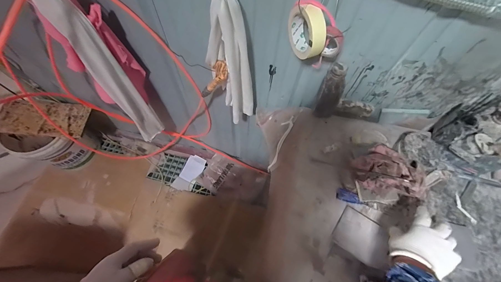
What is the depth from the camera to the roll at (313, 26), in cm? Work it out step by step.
Edge pixels: (304, 3), (304, 60)
Actual span across the line of sight ~ 11.8 cm
Apparent span = 60 - 3 = 57 px
Focal length ~ 220 px
Distance from the camera = focal length * actual span / apparent span = 220 * 11.8 / 57 = 45.5 cm
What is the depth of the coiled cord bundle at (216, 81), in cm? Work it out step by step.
Edge pixels: (221, 60), (205, 97)
Actual span across the line of sight ~ 12.1 cm
Apparent span = sqrt((221 - 205)**2 + (97 - 60)**2) = 40 px
Distance from the camera = focal length * actual span / apparent span = 220 * 12.1 / 40 = 66.5 cm
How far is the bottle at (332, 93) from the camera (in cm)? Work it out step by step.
Edge pixels: (342, 63), (320, 117)
Actual span across the line of sight ~ 17.0 cm
Apparent span = sqrt((342 - 320)**2 + (117 - 63)**2) = 58 px
Distance from the camera = focal length * actual span / apparent span = 220 * 17.0 / 58 = 64.5 cm
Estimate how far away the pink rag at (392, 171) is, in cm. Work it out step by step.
Edge pixels: (353, 158), (423, 197)
Actual span across the line of sight ~ 21.1 cm
Apparent span = sqrt((423 - 353)**2 + (197 - 158)**2) = 80 px
Distance from the camera = focal length * actual span / apparent span = 220 * 21.1 / 80 = 58.0 cm
